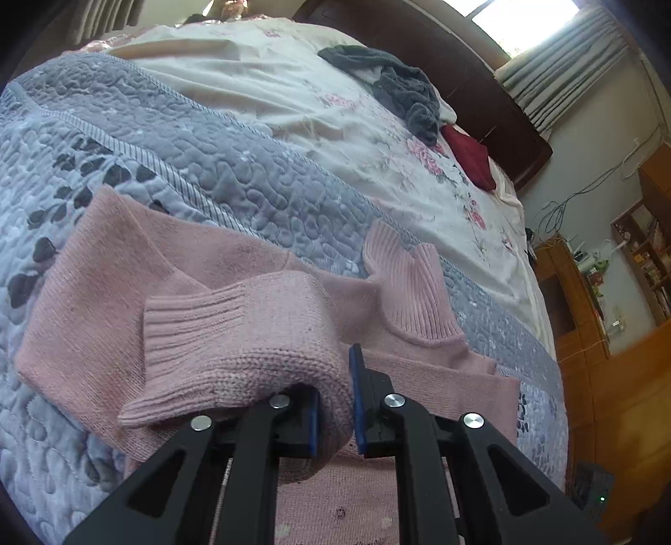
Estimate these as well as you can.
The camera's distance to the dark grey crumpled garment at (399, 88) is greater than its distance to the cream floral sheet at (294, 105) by 33.6 centimetres.
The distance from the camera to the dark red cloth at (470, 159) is 90.8 centimetres.
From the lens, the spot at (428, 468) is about 4.6 centimetres away.
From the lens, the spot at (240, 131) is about 26.4 centimetres away.
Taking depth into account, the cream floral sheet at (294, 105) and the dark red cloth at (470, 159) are 87.4 centimetres apart.
